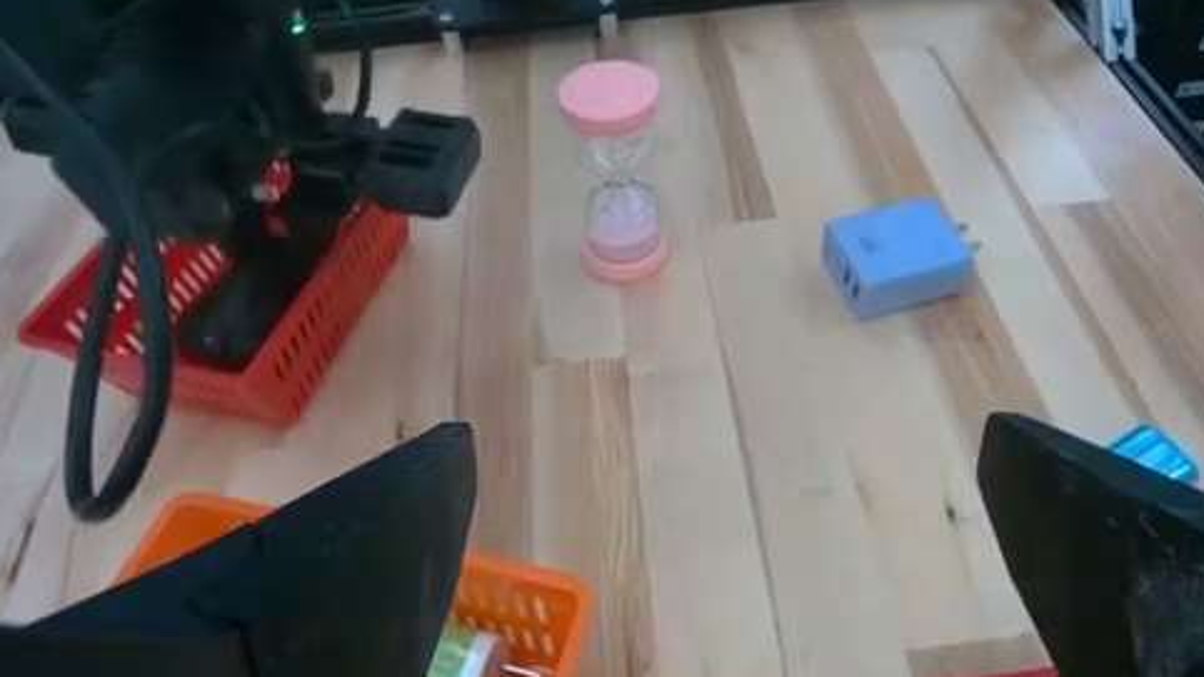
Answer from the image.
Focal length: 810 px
Which side of the pink hourglass needs a block so the light-blue charger can't slide sideways into it, left or right, from the camera's view?
Answer:
Right
If the robot finishes with the pink hourglass and moves on to the light-blue charger, is its sideways motion in the image to the left or right?
Answer:
Right
